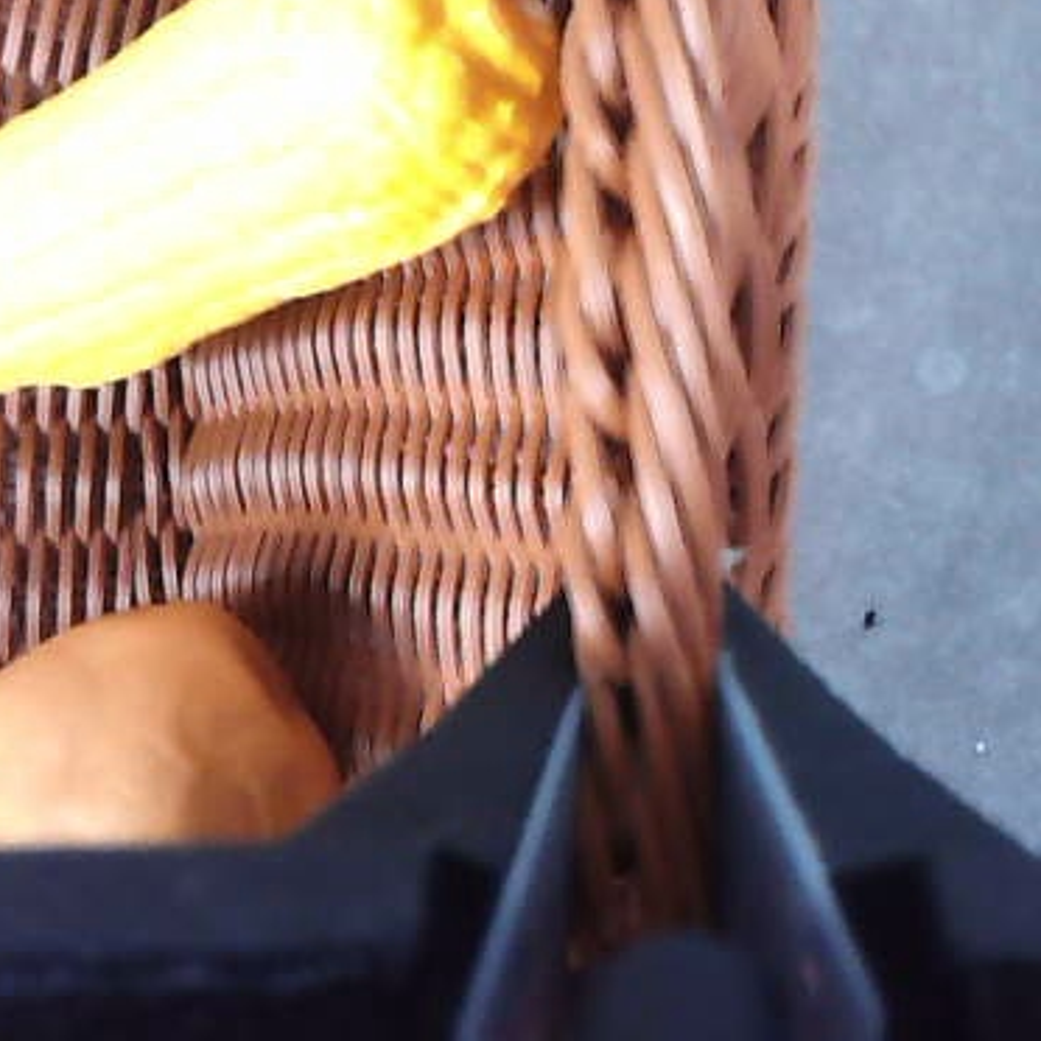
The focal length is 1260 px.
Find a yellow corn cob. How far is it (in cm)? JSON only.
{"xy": [351, 102], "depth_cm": 14.9}
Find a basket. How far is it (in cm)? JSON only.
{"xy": [538, 412], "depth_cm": 18.3}
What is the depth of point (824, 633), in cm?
28.7
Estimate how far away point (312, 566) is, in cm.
20.8
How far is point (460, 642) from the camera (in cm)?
18.6
